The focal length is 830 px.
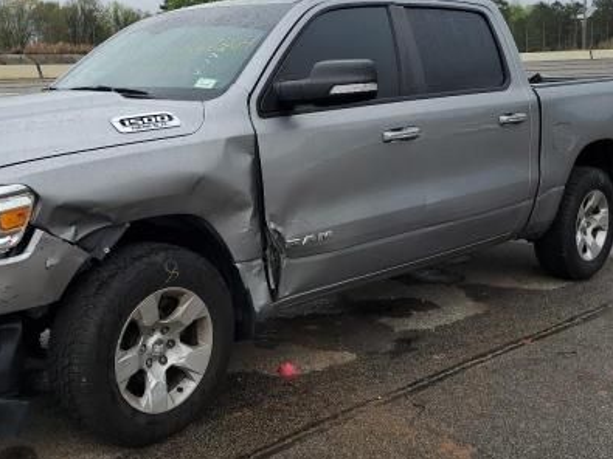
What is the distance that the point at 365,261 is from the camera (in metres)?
4.14

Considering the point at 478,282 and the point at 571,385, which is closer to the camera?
the point at 571,385

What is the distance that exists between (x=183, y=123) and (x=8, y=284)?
999 millimetres

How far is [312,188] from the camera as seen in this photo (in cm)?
379

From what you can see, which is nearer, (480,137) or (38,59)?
(480,137)

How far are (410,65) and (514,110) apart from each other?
0.89m

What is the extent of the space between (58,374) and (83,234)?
0.53 m

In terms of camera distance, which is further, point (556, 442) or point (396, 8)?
point (396, 8)

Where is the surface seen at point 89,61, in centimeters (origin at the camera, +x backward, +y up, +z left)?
(-467, 97, 125)

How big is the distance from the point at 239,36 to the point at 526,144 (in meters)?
2.07

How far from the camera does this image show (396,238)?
14.0 feet

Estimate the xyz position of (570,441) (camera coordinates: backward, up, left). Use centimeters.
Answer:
(-349, -86, -107)

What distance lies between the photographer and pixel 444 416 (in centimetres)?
371

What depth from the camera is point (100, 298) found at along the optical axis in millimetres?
3017

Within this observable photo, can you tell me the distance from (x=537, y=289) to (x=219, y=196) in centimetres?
304

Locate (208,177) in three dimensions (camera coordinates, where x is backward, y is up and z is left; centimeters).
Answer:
(-335, 21, 40)

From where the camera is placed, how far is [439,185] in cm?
449

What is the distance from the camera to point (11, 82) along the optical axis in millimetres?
41159

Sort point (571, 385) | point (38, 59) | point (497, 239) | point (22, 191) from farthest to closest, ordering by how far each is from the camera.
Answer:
point (38, 59) > point (497, 239) > point (571, 385) > point (22, 191)

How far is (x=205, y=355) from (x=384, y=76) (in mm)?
1749

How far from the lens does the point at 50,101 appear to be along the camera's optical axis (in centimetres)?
362

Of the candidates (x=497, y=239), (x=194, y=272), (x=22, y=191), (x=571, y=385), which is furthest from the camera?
(x=497, y=239)

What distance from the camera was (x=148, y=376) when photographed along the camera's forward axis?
3274 mm
